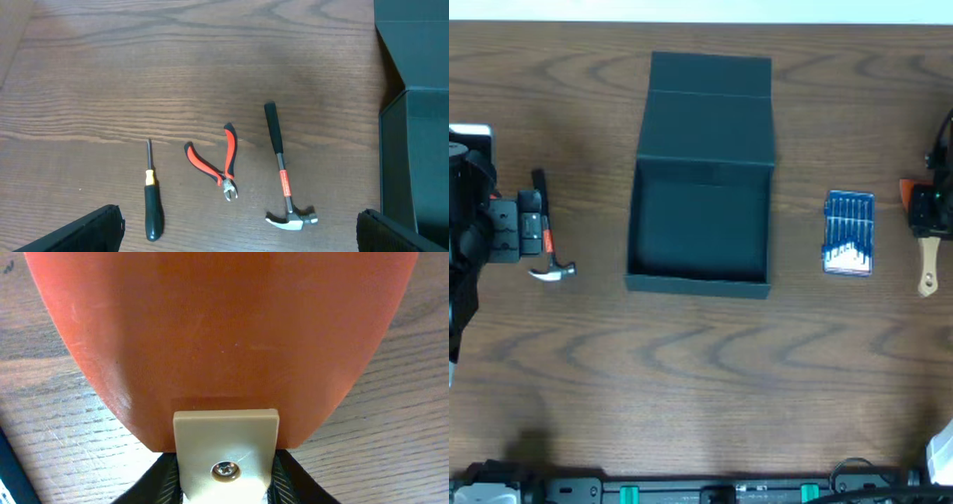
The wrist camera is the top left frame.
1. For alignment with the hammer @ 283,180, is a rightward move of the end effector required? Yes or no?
Yes
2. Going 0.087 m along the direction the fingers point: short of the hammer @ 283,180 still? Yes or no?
Yes
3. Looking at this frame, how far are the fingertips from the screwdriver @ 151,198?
29.0 cm
